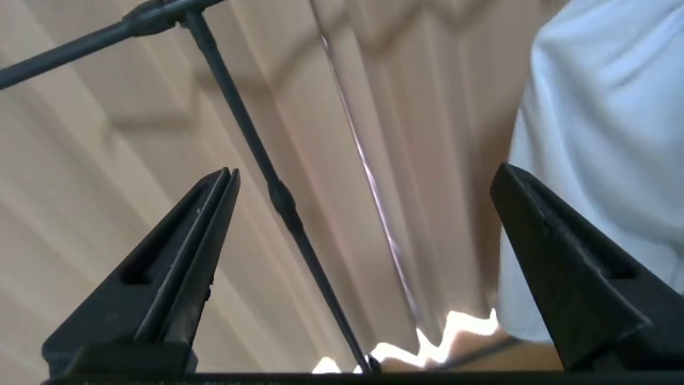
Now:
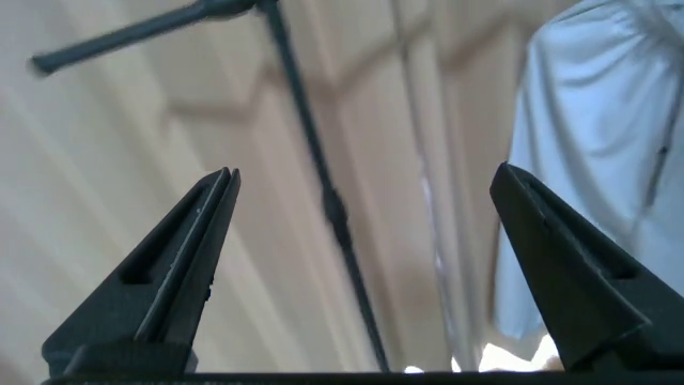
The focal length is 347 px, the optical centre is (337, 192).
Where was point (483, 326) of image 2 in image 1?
[444, 297]
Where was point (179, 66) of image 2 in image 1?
[114, 82]
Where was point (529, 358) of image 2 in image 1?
[488, 317]
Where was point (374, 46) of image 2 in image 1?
[300, 46]
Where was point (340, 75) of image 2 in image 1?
[274, 75]
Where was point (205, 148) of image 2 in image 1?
[152, 158]
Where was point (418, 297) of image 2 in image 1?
[379, 275]
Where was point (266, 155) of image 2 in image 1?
[214, 159]
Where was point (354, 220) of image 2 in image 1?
[308, 211]
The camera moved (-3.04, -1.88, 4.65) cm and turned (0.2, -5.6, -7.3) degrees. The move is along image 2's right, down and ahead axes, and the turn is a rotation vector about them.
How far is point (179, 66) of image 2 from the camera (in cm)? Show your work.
Same point in image 1: (114, 82)
Lens distortion: small
Corrected for the turn = (114, 82) rotated by (-0.2, 5.6, 7.3) degrees = (174, 65)
Shift in x = 174 - 179 = -5 px, too small to triangulate
Estimated depth ~ 53.6 cm
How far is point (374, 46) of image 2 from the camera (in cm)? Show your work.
Same point in image 1: (300, 46)
Lens distortion: small
Corrected for the turn = (300, 46) rotated by (-0.2, 5.6, 7.3) degrees = (353, 47)
Shift in x = 353 - 374 = -21 px
Pixels from centre = 353 - 337 = 16 px
Depth = (focal length * move right - pixels from centre * move ahead) / shift = (347 * (-3.04) - 16 * 4.65) / (-21) = (-1054.88 - 74.4) / (-21) = -1129.28 / (-21) = 53.8 cm
